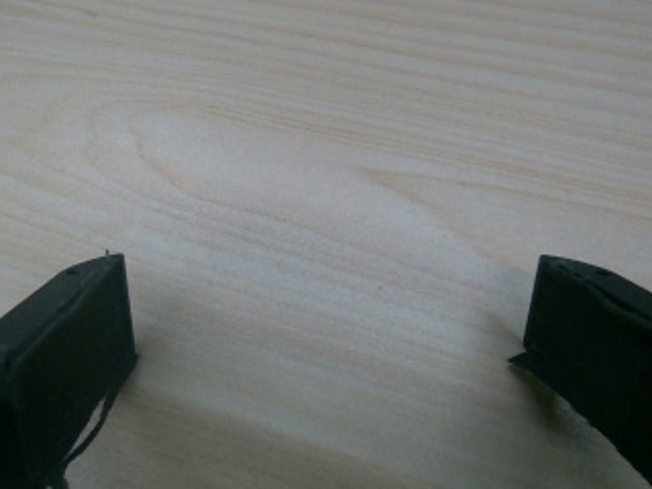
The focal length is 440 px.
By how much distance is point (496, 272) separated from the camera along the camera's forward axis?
0.364ft

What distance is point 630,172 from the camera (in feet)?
0.42

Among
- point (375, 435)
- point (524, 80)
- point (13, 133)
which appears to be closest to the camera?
point (375, 435)

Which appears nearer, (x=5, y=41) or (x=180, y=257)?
(x=180, y=257)

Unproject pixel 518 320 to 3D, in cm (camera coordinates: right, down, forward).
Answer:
(4.4, 1.8, 10.6)

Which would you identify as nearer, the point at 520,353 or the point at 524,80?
the point at 520,353

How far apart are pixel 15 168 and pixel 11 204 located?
1.2 cm

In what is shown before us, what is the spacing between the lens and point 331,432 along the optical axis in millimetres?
91

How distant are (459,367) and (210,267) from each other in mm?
61

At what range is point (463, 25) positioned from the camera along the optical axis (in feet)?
0.51

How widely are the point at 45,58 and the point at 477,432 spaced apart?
0.16 meters

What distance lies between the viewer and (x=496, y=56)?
5.82 inches

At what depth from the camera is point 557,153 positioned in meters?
0.13

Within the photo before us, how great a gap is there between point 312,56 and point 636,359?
119mm

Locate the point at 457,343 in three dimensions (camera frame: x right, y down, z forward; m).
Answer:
(0.029, 0.022, 0.102)

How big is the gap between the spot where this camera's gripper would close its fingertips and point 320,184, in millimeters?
24

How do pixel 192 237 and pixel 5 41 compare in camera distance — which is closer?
pixel 192 237

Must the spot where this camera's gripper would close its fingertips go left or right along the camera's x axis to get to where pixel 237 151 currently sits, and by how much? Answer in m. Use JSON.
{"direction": "left", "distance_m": 0.024}

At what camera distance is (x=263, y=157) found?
0.402 feet

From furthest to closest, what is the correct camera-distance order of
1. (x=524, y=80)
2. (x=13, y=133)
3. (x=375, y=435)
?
(x=524, y=80)
(x=13, y=133)
(x=375, y=435)

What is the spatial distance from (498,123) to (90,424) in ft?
0.43

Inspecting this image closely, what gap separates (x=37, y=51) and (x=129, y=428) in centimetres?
12.5

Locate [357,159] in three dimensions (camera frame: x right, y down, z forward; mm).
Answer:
(9, -23, 124)

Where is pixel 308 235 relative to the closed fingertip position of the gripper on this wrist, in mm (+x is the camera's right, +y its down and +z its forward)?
(-4, -9, -1)

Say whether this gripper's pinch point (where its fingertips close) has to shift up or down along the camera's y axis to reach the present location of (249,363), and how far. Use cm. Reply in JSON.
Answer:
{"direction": "down", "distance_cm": 2.0}

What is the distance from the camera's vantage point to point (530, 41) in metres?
0.15

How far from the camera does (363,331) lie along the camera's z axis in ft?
0.33
